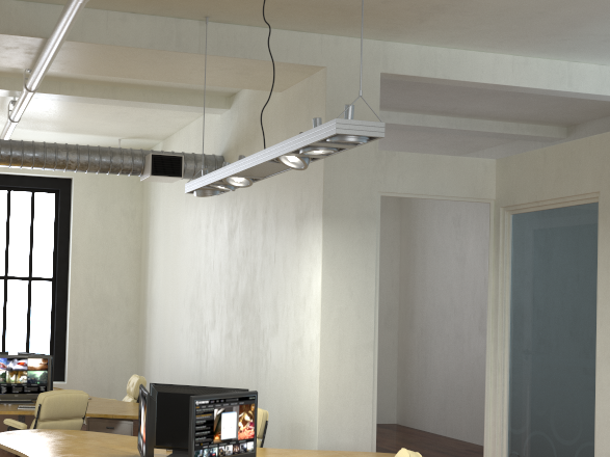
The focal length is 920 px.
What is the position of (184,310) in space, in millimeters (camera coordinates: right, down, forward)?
(-1629, 1106, 12415)

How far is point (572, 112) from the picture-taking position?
12.1 meters

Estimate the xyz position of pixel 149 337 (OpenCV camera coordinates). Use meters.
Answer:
(-2.41, 1.68, 14.10)

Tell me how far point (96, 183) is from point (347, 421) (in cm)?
760

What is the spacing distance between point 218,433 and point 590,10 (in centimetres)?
468

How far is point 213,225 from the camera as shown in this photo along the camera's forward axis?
11452 millimetres

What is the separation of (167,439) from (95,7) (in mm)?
3694

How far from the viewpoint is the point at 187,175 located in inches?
434

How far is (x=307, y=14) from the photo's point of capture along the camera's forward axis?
811cm

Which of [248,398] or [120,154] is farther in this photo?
[120,154]

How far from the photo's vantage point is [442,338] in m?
15.4

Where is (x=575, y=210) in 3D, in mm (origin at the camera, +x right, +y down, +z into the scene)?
(2254, -141, 8389)

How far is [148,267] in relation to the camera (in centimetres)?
1439

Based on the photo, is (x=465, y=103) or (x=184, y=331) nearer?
(x=465, y=103)

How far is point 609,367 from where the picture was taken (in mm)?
7768

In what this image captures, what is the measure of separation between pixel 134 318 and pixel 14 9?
7.90 meters

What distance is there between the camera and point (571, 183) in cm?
834

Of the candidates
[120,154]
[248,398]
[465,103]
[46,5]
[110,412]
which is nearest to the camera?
[248,398]

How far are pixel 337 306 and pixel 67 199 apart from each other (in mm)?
7426

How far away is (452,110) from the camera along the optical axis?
11.9 metres

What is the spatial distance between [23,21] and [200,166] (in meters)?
3.78

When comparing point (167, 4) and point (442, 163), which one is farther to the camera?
point (442, 163)

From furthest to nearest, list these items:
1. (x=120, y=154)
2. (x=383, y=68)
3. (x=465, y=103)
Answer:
1. (x=465, y=103)
2. (x=120, y=154)
3. (x=383, y=68)
